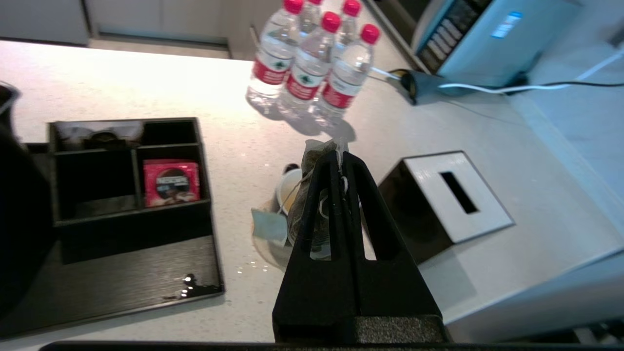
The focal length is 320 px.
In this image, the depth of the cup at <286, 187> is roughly forty-four centimetres.
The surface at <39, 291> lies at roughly thirty-five centimetres from the camera.
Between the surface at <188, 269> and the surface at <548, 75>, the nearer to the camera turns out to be the surface at <188, 269>.
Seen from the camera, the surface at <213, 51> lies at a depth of two hundred three centimetres.
